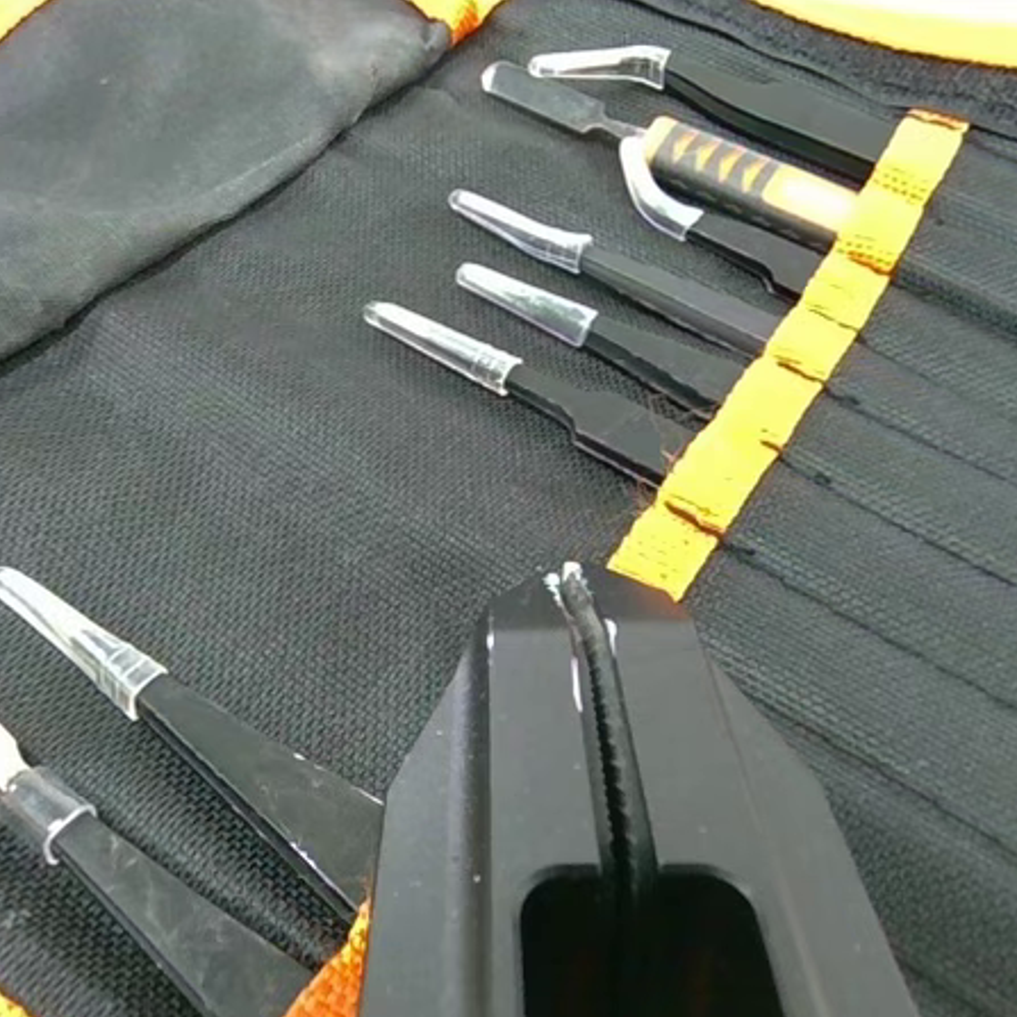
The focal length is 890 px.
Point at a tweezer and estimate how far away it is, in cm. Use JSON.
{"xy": [799, 119], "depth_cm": 15.3}
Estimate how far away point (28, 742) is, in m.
0.10
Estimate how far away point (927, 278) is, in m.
0.14
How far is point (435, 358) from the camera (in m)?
0.13
